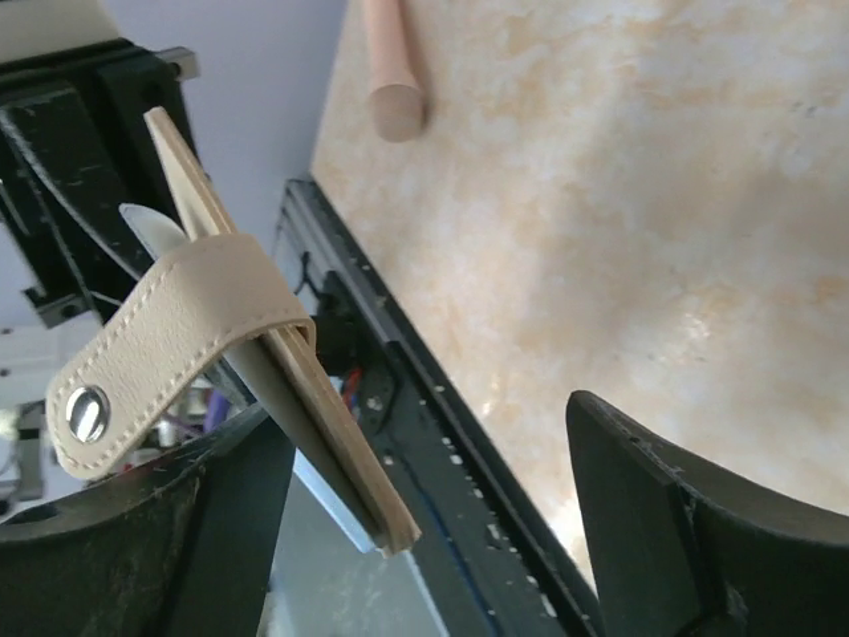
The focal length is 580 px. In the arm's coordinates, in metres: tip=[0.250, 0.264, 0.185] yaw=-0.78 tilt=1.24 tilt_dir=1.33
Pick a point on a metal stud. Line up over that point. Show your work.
Metal stud: at (85, 408)
Where the gripper would land: (432, 401)
Gap right in the picture ≈ -0.003 m
Gap up in the picture ≈ 0.000 m
Picture right, in the arm's axes = (cos(yaw), sin(yaw)) = (cos(-0.78), sin(-0.78)) = (0.711, -0.703)
Picture up, in the arm's axes = (-sin(yaw), cos(yaw)) = (0.703, 0.711)
Move = gap right × picture right + gap up × picture up = -0.003 × (0.711, -0.703) + 0.000 × (0.703, 0.711) = (-0.002, 0.002) m
New position = tip + move = (0.250, 0.264) + (-0.002, 0.002) = (0.248, 0.266) m
Length of the move = √((-0.002)² + 0.002²) = 0.003 m
Lined up already (within 0.02 m)? 0.003 < 0.02, so yes
